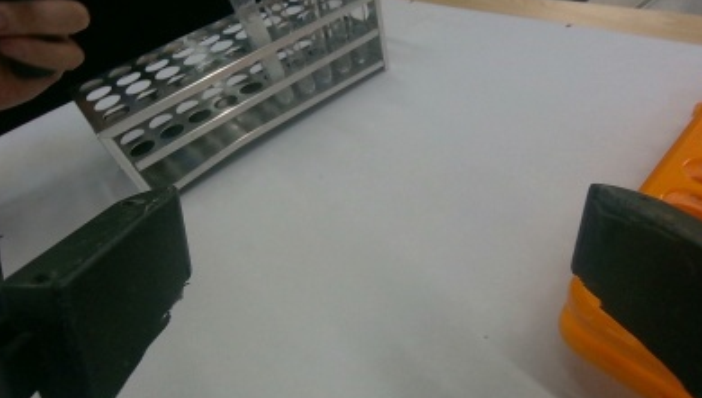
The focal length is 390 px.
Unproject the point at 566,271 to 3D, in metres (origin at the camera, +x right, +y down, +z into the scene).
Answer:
(0.107, 0.036, 0.194)

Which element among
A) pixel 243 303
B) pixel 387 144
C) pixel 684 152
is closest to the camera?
pixel 684 152

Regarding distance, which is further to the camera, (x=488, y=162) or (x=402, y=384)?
(x=488, y=162)

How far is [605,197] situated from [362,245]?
0.17 metres

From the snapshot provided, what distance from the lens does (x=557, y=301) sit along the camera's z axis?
18.4 centimetres

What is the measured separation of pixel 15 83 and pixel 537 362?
339 mm

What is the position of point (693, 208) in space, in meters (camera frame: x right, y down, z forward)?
(0.132, 0.003, 0.149)

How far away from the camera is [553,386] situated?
0.16 m

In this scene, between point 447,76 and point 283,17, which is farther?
point 447,76

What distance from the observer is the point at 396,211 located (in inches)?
9.70

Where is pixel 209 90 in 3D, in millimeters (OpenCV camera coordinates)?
(-111, -85, 308)

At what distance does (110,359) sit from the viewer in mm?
64

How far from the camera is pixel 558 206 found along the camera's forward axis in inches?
8.80

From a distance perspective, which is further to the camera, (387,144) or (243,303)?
(387,144)

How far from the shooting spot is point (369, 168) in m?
0.28

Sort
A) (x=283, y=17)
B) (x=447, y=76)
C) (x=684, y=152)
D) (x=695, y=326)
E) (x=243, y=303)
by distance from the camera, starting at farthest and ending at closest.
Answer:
1. (x=447, y=76)
2. (x=283, y=17)
3. (x=243, y=303)
4. (x=684, y=152)
5. (x=695, y=326)

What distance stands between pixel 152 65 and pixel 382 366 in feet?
0.91

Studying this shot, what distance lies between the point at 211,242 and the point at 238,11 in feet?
0.54

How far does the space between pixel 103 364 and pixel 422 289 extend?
163 mm

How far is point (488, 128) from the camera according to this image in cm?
28.6

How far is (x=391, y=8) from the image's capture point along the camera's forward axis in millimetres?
489

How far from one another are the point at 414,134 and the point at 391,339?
0.16m

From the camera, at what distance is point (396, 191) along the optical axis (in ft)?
0.85
